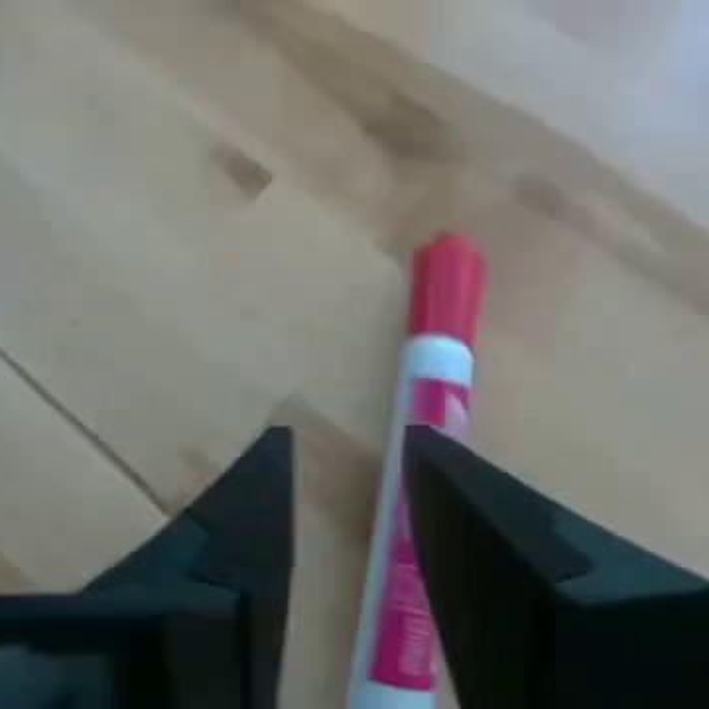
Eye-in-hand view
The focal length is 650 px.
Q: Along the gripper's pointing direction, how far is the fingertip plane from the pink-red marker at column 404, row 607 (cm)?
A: 1.1 cm
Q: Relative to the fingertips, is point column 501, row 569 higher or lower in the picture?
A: Lower
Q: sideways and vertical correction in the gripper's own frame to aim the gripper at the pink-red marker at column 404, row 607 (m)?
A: Right by 0.011 m, then down by 0.042 m
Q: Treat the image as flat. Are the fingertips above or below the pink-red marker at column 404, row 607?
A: Above
